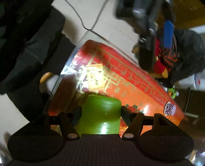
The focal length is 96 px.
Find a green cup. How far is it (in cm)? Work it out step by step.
Position in the image: (101, 115)
Endpoints: (81, 115), (120, 118)
Apparent size = √((120 - 81)² + (118 - 115)²) = 39 px
Actual size ≈ 5.2 cm
Distance from the camera = focal length · actual size / apparent size = 96 · 5.2 / 39 = 12.8 cm
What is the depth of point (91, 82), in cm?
16.3
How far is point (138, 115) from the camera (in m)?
0.09
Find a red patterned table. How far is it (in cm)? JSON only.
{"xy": [134, 87], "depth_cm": 20.0}
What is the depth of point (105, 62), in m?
0.17
